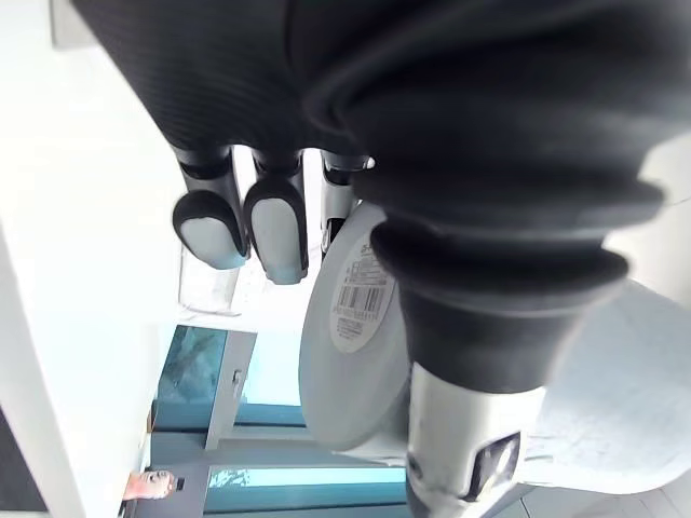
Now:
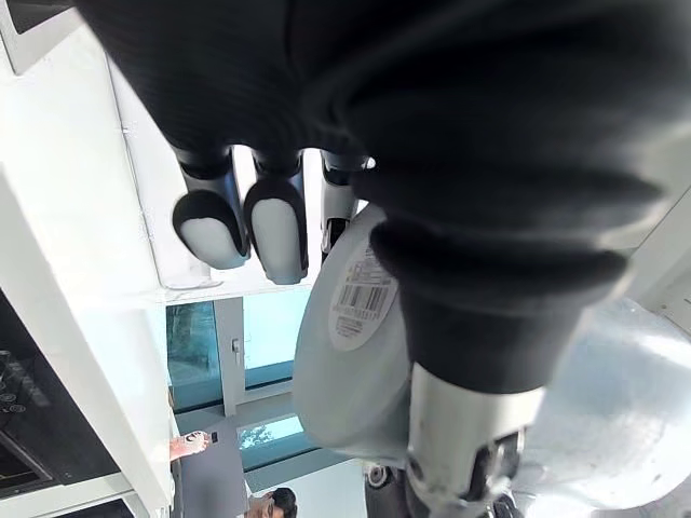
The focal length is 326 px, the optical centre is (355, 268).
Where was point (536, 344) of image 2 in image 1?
on the gripper
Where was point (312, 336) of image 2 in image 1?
moved
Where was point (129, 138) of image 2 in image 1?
hidden
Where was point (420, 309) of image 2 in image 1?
on the gripper
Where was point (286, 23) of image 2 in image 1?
on the gripper
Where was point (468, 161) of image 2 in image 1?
on the gripper
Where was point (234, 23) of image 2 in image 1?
on the gripper
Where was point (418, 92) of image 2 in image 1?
on the gripper
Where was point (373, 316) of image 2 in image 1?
moved
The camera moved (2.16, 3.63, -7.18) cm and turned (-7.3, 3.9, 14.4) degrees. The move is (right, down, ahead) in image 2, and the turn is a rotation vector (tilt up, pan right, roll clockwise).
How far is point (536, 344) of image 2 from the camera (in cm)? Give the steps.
In image 1: it moves with the camera, so can't triangulate
Estimated depth ≈ 6.0 cm
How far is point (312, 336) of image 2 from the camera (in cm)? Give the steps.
In image 1: it moved, so can't triangulate
Estimated depth ≈ 12.5 cm
